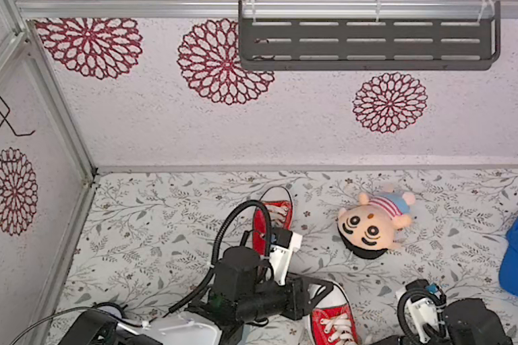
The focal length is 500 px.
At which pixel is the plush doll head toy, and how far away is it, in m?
(367, 229), 1.017 m
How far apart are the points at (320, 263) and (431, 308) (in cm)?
36.1
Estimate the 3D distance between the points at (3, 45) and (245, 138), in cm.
51.9
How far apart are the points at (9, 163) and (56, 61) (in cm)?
24.1
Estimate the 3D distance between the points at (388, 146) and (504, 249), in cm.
37.0
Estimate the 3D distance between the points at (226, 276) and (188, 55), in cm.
54.9
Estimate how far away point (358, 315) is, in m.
0.988
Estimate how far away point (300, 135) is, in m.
1.214
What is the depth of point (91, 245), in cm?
109.5
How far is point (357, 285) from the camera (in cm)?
103.3
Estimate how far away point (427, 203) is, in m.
1.172
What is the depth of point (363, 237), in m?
1.018
